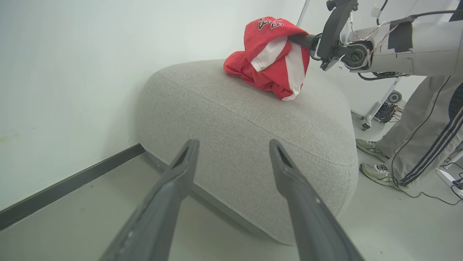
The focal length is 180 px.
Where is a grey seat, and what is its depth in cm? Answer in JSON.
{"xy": [246, 120], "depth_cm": 35.9}
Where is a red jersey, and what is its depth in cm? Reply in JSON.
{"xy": [275, 54], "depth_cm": 35.2}
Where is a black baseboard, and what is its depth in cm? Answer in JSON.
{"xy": [72, 181], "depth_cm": 43.8}
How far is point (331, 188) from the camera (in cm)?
31.6
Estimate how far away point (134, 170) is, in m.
0.558
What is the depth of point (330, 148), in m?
0.336
